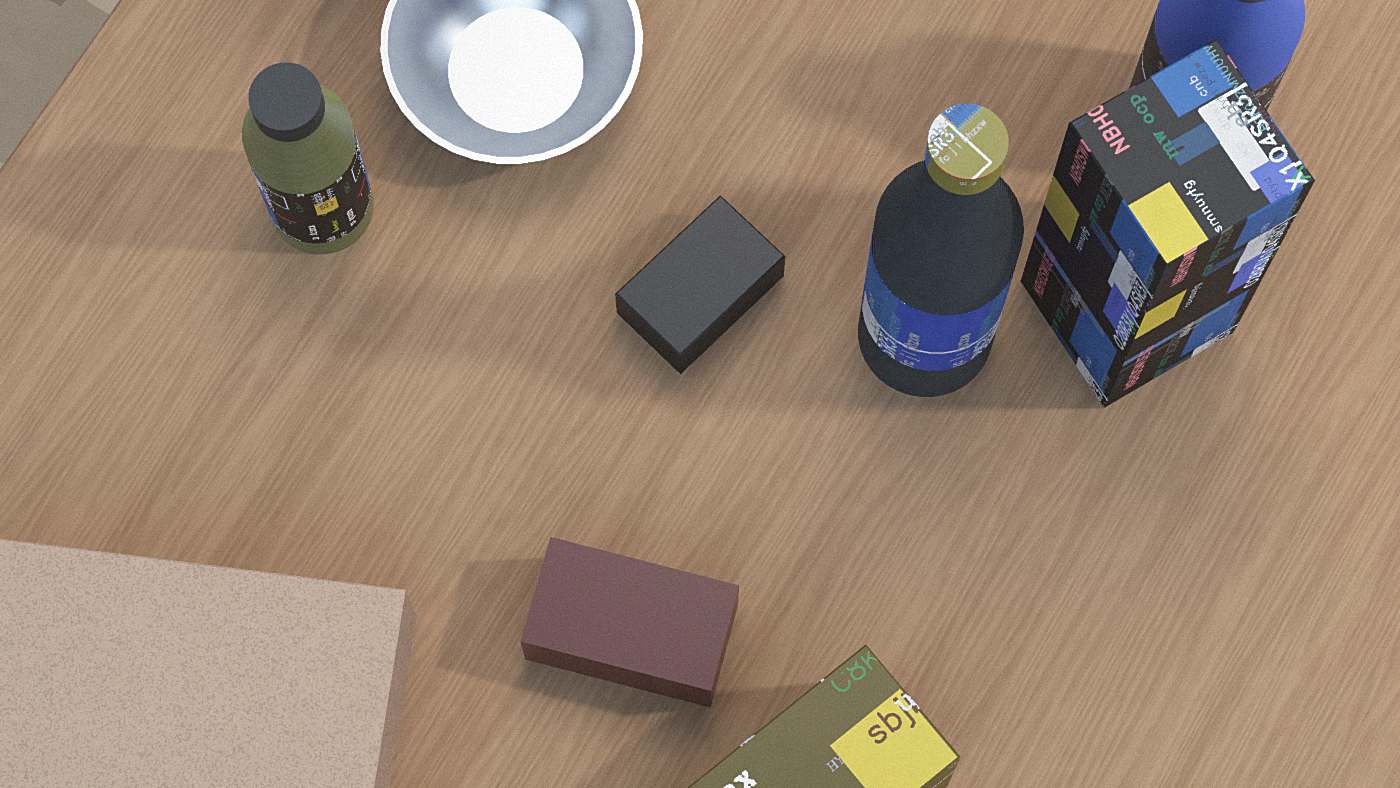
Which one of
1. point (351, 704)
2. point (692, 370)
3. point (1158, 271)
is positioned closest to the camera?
point (1158, 271)

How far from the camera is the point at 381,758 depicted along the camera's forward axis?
50.11 inches

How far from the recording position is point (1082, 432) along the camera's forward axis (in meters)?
1.358

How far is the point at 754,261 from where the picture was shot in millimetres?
1350

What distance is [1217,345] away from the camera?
1369 mm

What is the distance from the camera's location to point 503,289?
1.377 m

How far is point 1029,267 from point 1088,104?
0.317 ft

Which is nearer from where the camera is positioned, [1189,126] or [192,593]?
[1189,126]

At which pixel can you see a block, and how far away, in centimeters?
(630, 622), 129.6 centimeters

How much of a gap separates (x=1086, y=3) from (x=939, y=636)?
0.305 meters

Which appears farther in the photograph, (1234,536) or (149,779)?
(1234,536)

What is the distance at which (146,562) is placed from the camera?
1.287m

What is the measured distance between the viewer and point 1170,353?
1334 millimetres

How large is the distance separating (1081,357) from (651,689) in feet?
0.779

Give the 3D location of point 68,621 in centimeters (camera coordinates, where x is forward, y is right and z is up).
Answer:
(128.0, -26.1, -9.4)

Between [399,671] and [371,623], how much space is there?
3.0cm

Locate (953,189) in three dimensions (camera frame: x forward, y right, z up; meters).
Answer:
(1.158, 0.095, 0.077)

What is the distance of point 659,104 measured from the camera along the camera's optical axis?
140.2cm
